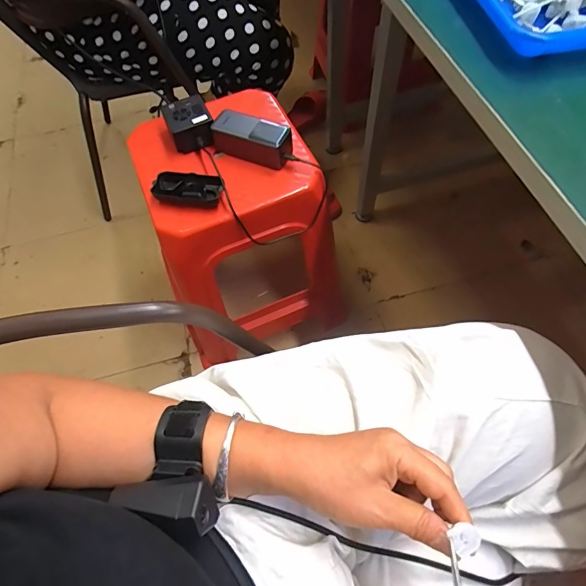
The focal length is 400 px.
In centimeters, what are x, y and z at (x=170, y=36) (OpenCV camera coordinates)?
(-26.6, -55.6, 86.5)

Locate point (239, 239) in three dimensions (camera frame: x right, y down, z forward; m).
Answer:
(-0.090, -0.090, 0.673)

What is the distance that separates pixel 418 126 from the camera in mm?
1347

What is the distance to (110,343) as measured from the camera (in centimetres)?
105.4

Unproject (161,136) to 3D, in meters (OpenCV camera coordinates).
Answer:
(-0.241, -0.286, 0.730)

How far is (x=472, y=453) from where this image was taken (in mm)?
324

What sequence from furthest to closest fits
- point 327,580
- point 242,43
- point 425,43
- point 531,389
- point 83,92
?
point 83,92 > point 242,43 > point 425,43 > point 531,389 > point 327,580

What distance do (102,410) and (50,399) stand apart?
0.038 metres

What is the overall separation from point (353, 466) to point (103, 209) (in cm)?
126.8

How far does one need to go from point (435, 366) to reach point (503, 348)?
58 mm

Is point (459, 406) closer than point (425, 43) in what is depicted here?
Yes

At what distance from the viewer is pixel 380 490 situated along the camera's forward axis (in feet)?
0.859

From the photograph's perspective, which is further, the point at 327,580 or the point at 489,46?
the point at 489,46

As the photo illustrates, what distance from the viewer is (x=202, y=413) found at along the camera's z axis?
0.295 meters

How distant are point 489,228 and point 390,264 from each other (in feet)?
1.016

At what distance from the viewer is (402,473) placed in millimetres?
266

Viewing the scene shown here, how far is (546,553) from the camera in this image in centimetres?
33.6

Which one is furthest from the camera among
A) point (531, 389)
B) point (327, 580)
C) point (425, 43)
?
point (425, 43)

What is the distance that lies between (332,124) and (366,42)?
0.259 metres

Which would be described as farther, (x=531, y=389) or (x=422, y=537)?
(x=531, y=389)

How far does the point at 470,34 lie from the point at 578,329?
3.122 feet

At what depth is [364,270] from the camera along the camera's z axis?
1124 mm

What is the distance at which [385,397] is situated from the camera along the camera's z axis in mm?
347
